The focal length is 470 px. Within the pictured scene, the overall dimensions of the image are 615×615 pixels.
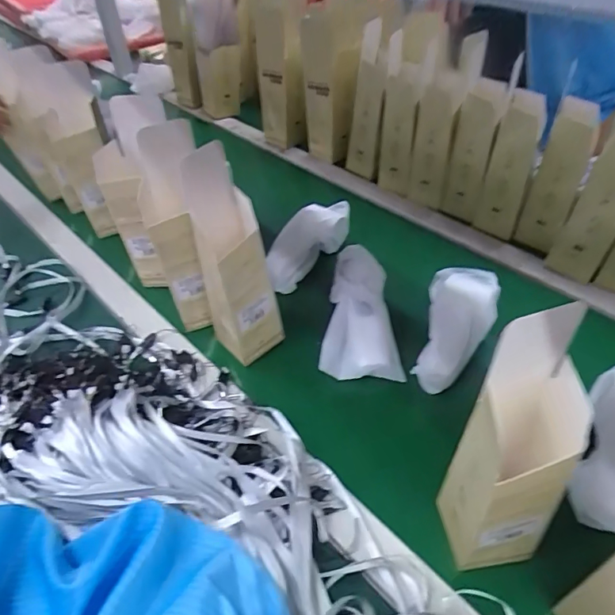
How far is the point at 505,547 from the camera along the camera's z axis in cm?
36.9

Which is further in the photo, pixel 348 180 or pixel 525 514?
pixel 348 180

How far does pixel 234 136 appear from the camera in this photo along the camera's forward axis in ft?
3.562

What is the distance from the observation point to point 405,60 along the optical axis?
31.56 inches

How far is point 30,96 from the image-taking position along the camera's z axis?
0.737 metres

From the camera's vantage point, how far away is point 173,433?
16.93 inches

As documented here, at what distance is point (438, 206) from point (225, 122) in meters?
0.608

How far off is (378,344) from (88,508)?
1.050ft

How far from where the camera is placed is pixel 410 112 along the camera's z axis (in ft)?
2.520

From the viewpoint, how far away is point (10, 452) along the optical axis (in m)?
0.418

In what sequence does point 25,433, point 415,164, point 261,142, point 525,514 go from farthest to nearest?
point 261,142, point 415,164, point 25,433, point 525,514

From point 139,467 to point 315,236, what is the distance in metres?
0.389

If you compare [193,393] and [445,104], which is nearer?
[193,393]

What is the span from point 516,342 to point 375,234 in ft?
1.655

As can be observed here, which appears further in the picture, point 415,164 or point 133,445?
point 415,164

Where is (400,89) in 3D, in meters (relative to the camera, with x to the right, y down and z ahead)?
(0.162, -0.378, 0.823)

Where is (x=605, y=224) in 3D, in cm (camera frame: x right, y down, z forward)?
(38.5, -10.7, 61.0)

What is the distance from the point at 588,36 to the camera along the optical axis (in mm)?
804

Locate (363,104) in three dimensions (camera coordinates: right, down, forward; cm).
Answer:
(10.4, -37.7, 87.8)

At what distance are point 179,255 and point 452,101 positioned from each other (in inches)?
18.20

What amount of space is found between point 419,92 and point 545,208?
0.260m

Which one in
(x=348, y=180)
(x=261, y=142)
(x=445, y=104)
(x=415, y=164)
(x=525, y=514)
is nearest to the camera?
(x=525, y=514)

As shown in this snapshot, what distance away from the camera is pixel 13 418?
0.466 metres
